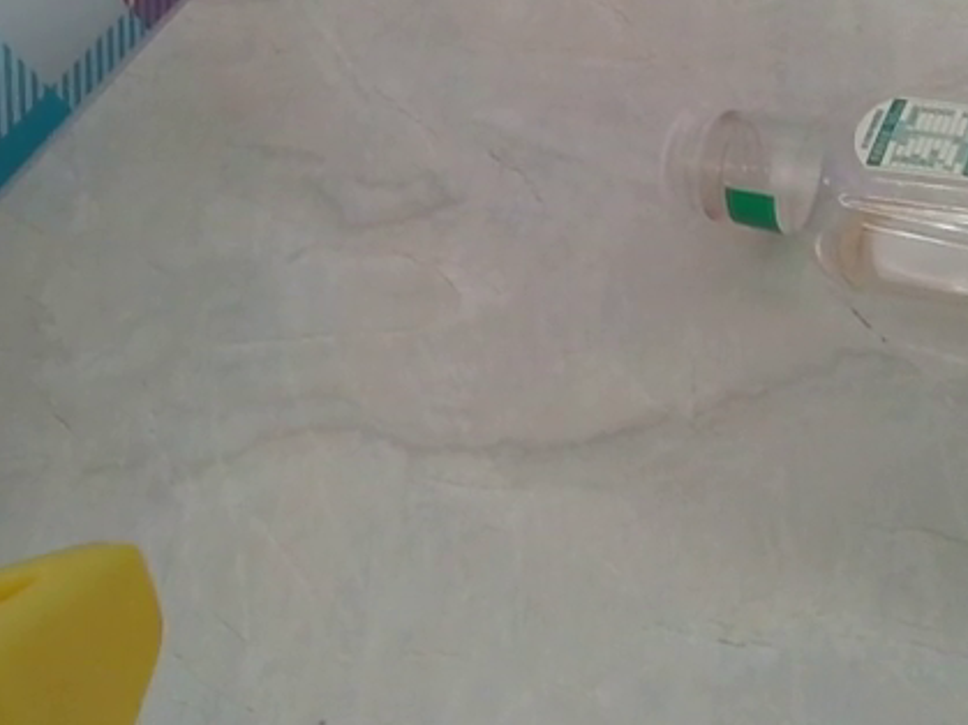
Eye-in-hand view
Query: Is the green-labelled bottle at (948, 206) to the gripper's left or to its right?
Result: right
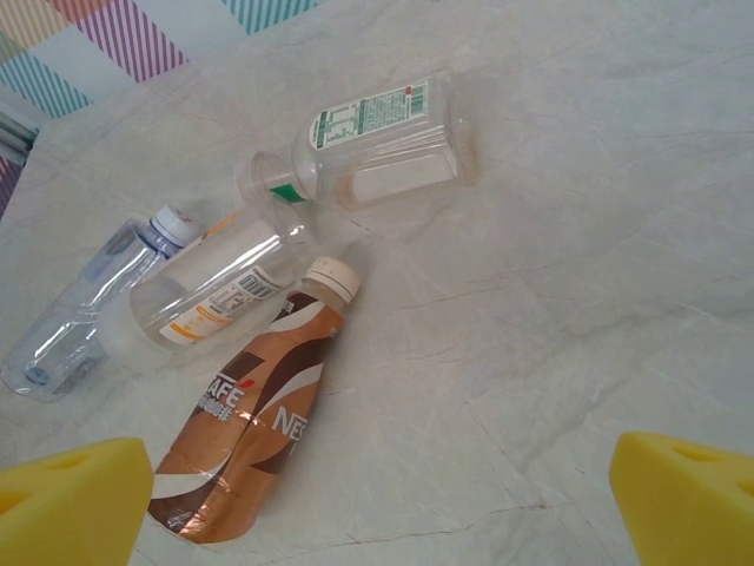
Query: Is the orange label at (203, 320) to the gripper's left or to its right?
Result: left
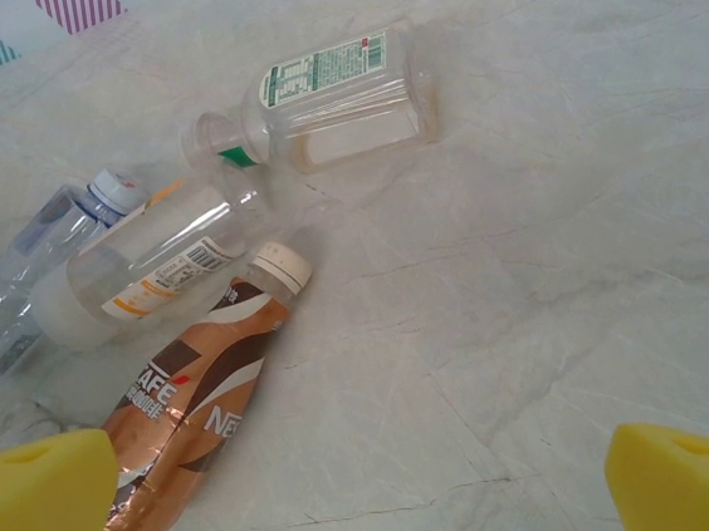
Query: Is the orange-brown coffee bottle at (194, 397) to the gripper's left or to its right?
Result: left
